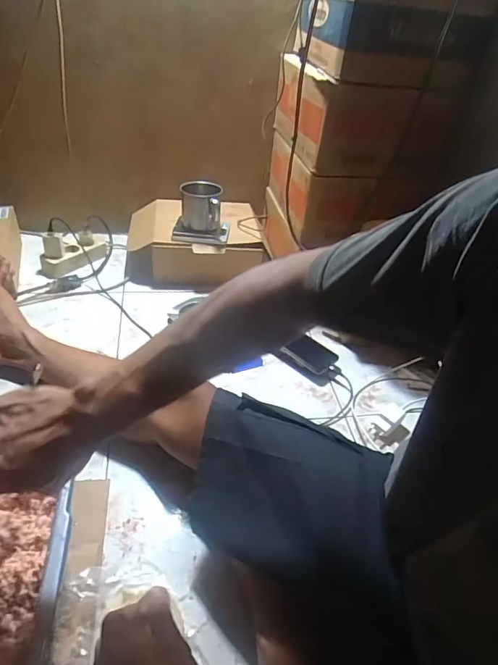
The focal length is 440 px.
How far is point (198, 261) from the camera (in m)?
1.078
